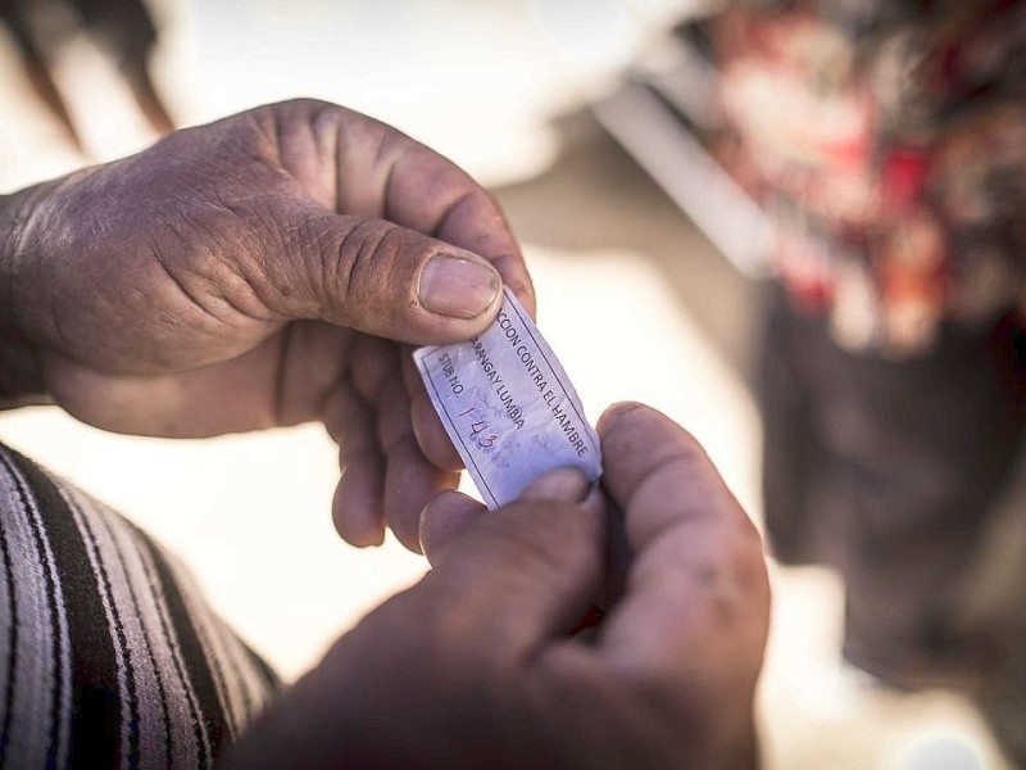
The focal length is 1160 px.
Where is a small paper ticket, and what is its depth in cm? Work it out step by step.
Location: (508, 407)
Endpoints: (470, 340), (546, 469)
Size in pixels = sqrt((546 - 470)^2 + (469 - 340)^2) = 150 px
True size ≈ 2.9 cm
Distance from the camera = focal length * true size / size in pixels = 1160 * 2.9 / 150 = 22.4 cm
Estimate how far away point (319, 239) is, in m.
0.237
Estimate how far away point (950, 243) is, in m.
0.291
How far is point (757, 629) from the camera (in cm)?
17.9
